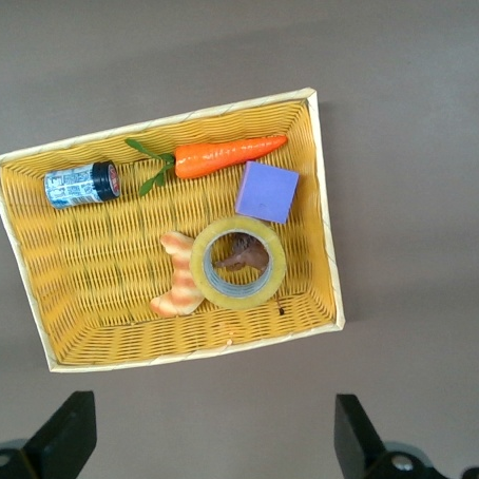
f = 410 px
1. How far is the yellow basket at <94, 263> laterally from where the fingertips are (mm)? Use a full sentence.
To be in line with the yellow basket at <94, 263>, the fingertips should slide 193 mm left.
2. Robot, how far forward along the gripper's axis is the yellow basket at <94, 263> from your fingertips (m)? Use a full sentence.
The gripper's remaining advance to be level with the yellow basket at <94, 263> is 0.398 m.
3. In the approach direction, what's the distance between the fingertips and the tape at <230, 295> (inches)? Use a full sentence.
Moving straight along its axis, the tool tip reaches the level of the tape at <230, 295> after 12.7 in.
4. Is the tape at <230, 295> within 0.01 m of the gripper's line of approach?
no
